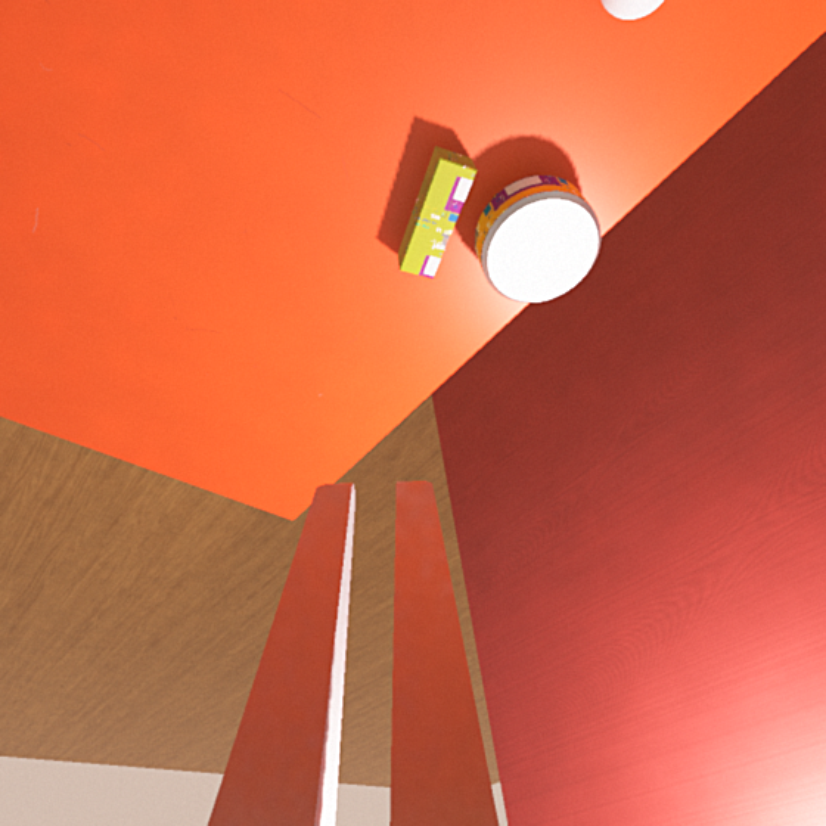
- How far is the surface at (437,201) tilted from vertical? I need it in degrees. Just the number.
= 90
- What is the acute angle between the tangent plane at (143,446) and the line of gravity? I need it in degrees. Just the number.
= 90
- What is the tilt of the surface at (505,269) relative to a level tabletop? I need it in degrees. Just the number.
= 0
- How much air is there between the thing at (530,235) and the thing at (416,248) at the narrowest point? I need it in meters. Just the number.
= 0.02
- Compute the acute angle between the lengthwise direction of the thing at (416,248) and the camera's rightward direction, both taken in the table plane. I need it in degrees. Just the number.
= 71
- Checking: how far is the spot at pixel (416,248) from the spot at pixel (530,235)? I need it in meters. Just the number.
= 0.08
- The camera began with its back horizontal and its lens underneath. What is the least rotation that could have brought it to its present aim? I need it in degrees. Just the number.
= 45
